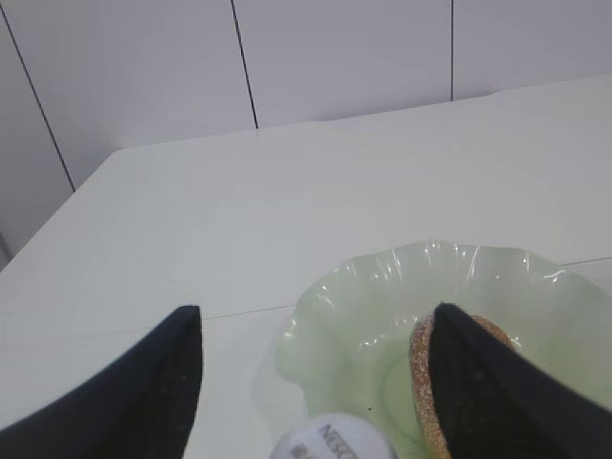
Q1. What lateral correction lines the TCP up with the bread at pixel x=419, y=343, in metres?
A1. 0.064 m to the right.

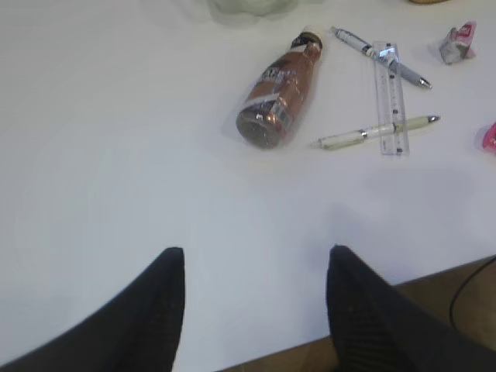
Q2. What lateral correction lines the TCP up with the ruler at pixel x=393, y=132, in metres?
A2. 0.158 m to the right.

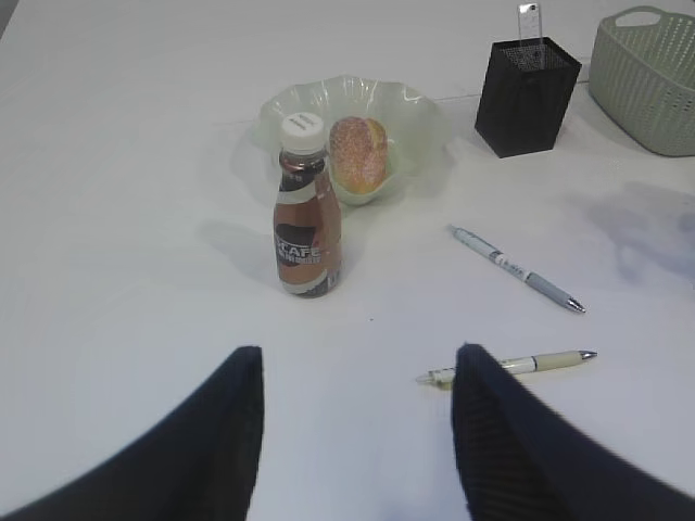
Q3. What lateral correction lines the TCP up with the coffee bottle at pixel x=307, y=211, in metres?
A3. 0.036 m to the left.

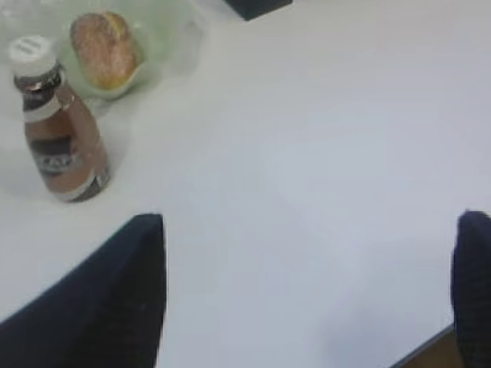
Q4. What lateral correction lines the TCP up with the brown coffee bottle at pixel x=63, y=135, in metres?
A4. 0.197 m to the left.

